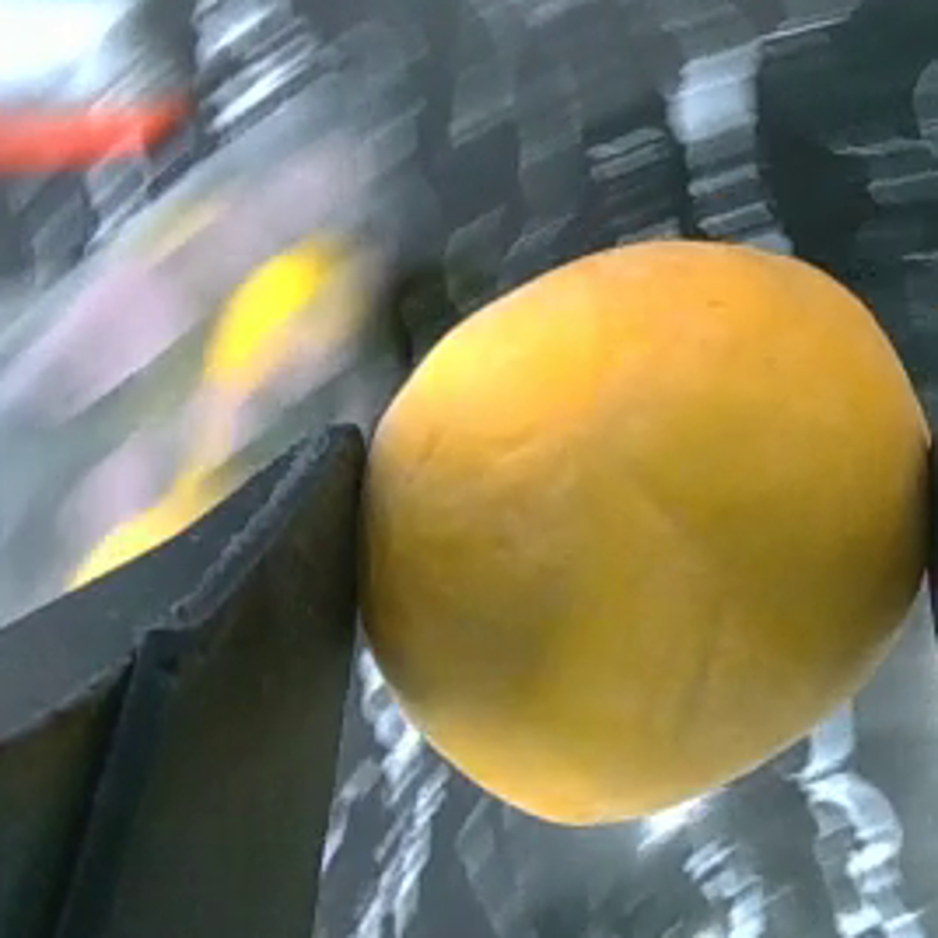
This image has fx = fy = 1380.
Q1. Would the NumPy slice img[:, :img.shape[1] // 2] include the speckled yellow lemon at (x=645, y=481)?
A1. No.

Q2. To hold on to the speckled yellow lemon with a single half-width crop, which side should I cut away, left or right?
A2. Left.

